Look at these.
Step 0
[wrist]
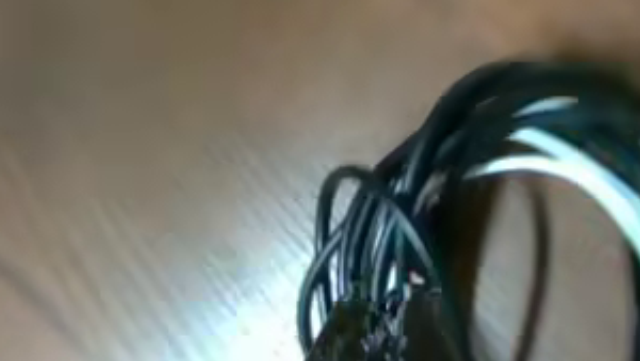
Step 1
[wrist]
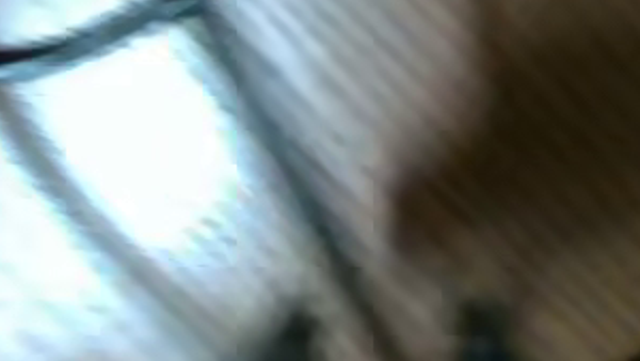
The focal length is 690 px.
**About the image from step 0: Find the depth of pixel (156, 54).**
Roughly 27.1 cm from the viewpoint.

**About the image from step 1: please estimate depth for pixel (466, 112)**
Its depth is about 10.5 cm.

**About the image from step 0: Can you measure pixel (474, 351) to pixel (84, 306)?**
Best guess: 15.0 cm.

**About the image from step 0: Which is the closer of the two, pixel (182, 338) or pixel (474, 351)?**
Pixel (474, 351) is nearer.

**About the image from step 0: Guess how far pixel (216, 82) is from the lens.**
Its depth is about 26.0 cm.

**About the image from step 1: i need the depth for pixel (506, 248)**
It's roughly 11.2 cm from the lens.

